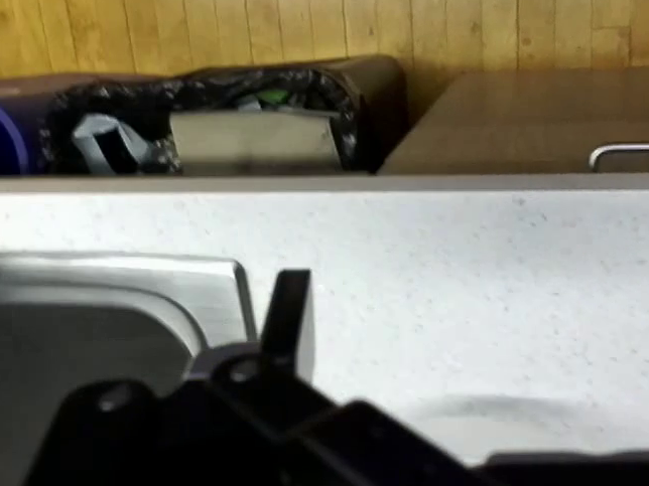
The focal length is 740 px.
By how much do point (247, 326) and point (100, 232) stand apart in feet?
0.367

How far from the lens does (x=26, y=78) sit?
1068mm

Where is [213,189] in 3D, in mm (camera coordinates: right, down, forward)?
(-69, -33, 463)

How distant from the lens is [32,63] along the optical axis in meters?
1.073

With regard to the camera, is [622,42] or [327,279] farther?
[622,42]

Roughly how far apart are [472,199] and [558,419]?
14.2 centimetres

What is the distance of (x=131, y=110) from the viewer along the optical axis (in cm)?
74.5

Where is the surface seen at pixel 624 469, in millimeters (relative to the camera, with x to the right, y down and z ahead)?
(39, 29, 94)

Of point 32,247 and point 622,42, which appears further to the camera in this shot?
point 622,42

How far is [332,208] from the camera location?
1.428ft

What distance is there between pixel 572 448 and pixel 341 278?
17.1cm

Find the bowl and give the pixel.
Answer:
(468, 436)

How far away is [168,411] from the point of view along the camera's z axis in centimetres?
11.7

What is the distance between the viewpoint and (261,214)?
448 millimetres

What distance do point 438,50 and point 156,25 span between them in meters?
0.383

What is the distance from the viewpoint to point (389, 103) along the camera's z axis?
0.813 meters

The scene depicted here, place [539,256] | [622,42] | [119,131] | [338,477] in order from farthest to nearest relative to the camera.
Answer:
[622,42] → [119,131] → [539,256] → [338,477]

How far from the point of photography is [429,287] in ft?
1.412
